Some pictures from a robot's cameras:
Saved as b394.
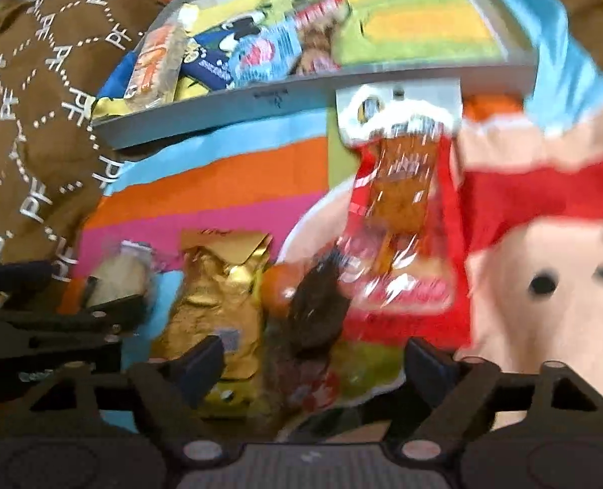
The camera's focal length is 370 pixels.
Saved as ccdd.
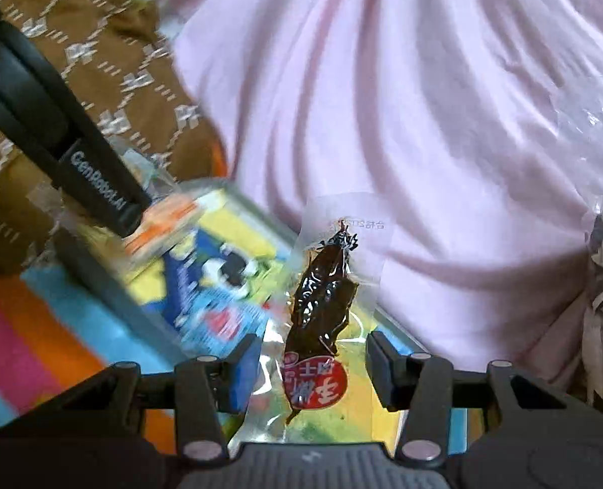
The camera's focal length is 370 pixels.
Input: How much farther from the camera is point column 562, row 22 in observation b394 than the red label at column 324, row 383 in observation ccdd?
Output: 3.2 inches
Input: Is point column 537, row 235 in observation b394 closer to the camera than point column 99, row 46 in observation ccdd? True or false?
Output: True
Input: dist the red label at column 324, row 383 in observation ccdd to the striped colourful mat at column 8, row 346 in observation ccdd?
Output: 8.2 inches
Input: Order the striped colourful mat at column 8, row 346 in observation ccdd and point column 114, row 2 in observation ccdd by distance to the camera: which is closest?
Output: The striped colourful mat at column 8, row 346 in observation ccdd
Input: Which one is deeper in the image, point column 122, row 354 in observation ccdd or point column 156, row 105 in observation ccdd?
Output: Point column 156, row 105 in observation ccdd
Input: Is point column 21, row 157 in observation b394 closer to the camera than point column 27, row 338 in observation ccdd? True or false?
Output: False
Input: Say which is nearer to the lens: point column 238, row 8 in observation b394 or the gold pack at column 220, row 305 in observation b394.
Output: The gold pack at column 220, row 305 in observation b394
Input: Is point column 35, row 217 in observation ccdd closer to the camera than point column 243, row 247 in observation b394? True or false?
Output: False
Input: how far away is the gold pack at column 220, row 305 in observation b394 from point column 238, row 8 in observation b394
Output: 14.1 inches
